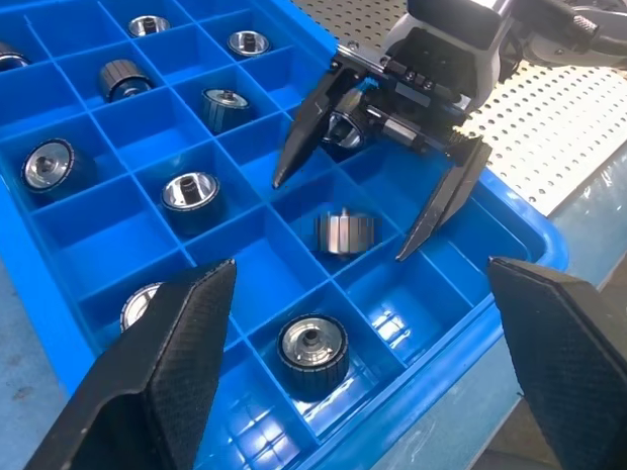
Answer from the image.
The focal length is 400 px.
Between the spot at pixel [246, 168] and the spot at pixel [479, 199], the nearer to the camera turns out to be the spot at pixel [479, 199].
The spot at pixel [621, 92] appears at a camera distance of 0.413 metres.
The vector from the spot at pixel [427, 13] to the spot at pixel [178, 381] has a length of 0.166 metres.
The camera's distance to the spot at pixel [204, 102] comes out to 0.268 metres.
